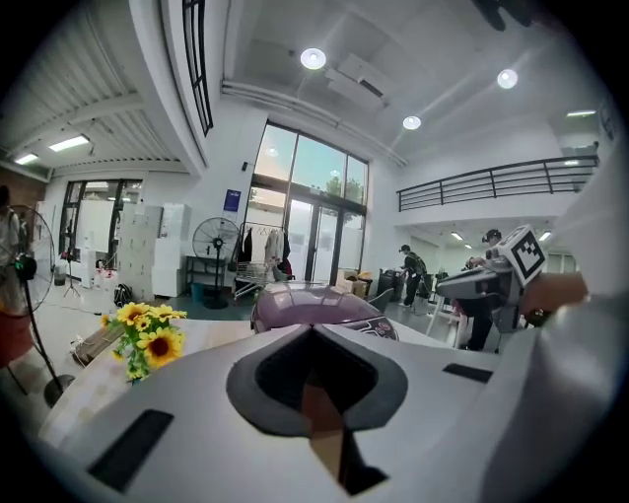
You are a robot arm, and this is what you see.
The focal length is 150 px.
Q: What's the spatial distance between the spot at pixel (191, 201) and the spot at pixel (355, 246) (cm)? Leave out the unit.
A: 452.6
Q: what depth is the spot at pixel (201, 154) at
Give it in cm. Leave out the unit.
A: 208.9
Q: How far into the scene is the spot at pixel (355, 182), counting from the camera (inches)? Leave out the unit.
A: 184.9
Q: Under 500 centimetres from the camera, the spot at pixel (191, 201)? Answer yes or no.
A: Yes
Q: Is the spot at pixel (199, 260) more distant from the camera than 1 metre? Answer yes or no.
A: Yes
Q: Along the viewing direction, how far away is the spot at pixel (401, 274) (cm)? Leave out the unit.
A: 383.4
